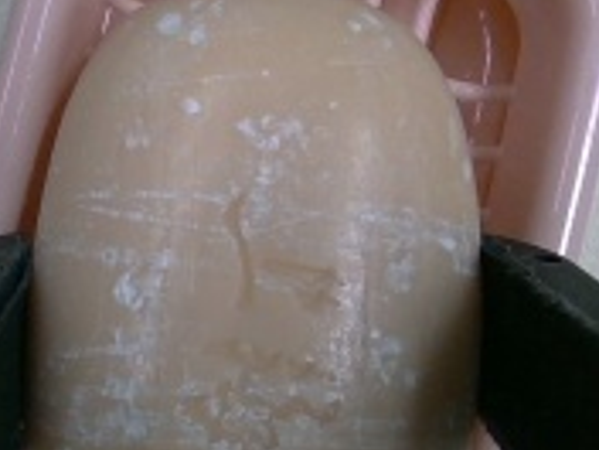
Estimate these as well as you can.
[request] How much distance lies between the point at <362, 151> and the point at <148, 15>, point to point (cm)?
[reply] About 3.1 cm
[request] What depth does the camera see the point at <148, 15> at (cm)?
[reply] About 8.8 cm
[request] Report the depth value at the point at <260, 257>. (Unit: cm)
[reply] About 7.9 cm
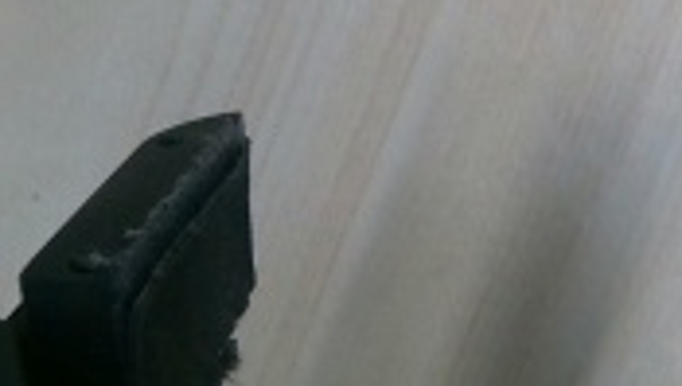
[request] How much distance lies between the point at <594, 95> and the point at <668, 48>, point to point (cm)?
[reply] About 1.6 cm
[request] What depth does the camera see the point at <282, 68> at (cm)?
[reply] About 14.7 cm
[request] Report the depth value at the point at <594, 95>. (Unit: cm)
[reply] About 14.1 cm
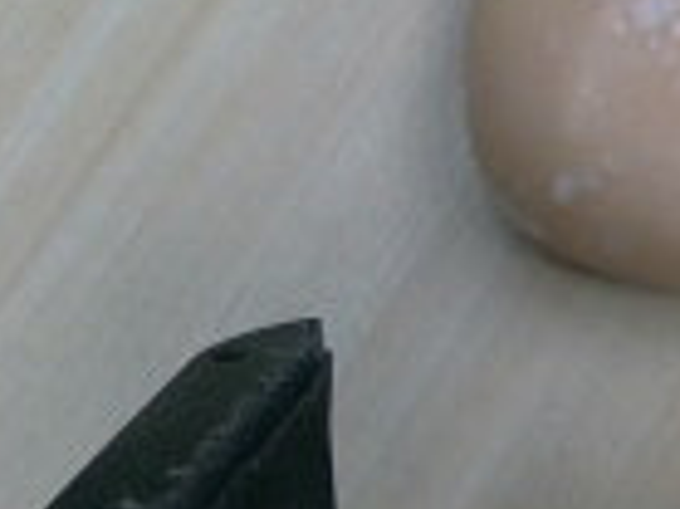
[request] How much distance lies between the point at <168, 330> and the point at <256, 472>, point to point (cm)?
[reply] About 7.1 cm
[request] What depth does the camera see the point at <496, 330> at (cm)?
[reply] About 13.9 cm
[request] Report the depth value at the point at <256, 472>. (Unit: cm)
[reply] About 8.1 cm
